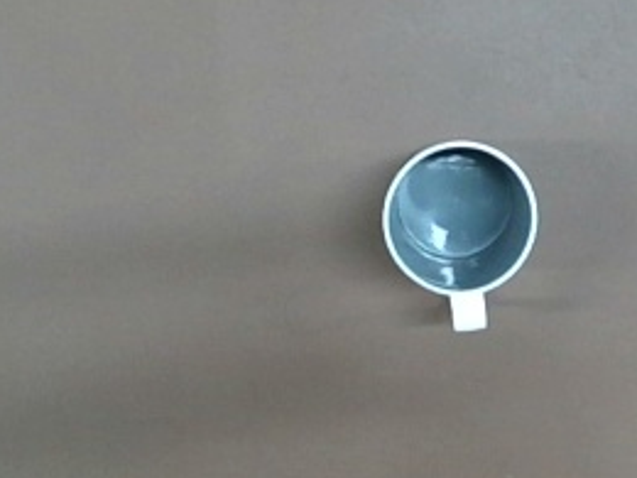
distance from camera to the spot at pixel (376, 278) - 60 centimeters.
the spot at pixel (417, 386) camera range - 61 centimeters.
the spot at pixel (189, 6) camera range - 59 centimeters.
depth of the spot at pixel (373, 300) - 61 centimeters.
